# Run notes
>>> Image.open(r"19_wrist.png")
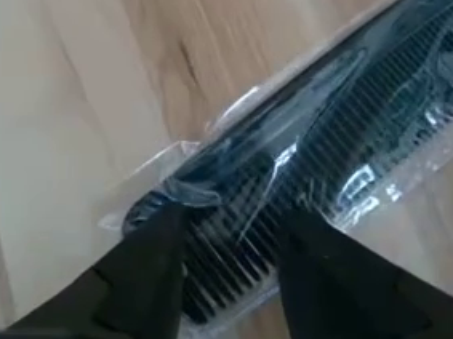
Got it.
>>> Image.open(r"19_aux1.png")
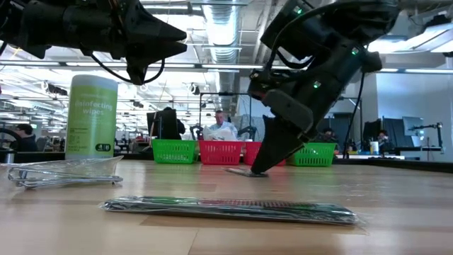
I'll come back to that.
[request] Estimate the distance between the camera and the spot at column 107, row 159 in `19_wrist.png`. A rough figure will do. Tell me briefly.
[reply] Estimated at 111 mm.
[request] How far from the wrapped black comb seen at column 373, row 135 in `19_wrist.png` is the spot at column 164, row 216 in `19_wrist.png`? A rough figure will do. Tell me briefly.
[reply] Around 46 mm, point to point.
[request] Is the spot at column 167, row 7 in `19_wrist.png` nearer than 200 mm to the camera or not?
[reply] yes
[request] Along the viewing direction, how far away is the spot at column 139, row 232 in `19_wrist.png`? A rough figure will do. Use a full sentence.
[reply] The camera is 90 mm from the spot at column 139, row 232 in `19_wrist.png`.
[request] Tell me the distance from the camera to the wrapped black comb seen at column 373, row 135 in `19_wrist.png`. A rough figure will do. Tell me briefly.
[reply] Close to 110 mm.
